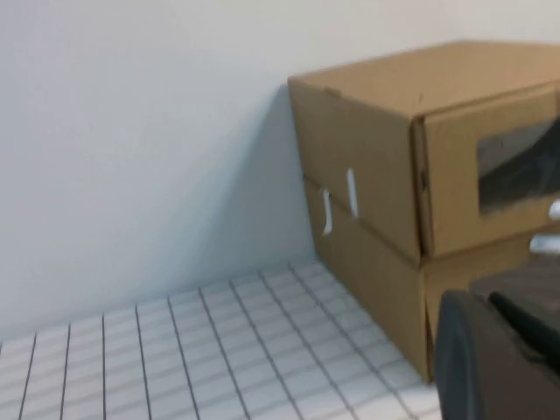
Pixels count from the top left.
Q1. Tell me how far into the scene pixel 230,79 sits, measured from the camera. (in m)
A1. 0.723 m

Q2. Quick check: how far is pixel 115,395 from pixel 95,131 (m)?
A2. 0.332 m

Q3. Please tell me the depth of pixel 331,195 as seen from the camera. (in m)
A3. 0.690 m

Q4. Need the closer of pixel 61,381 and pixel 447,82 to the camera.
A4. Pixel 447,82

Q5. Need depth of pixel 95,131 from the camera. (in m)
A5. 0.700 m

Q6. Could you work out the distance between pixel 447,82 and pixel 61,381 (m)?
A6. 0.562 m

